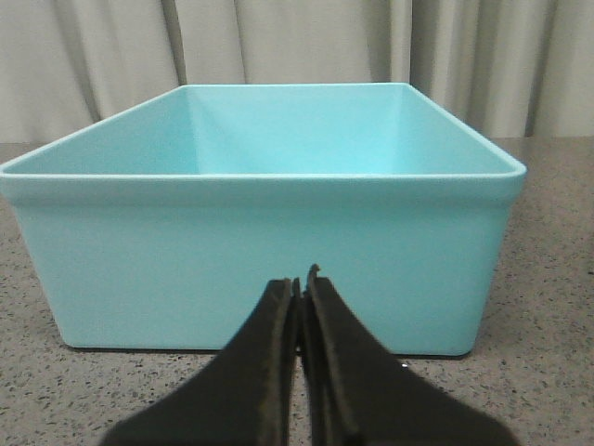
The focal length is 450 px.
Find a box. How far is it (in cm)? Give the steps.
Position in the image: (160, 216)
Edges: (15, 211), (506, 221)
Size in the image = sqrt((506 - 15)**2 + (221 - 211)**2) = 491 px
Real size ~ 22.0 cm
Distance from the camera = focal length * real size / size in the image = 450 * 22.0 / 491 = 20.2 cm
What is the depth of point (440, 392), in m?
0.07
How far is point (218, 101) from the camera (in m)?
0.49
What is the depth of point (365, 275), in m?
0.21
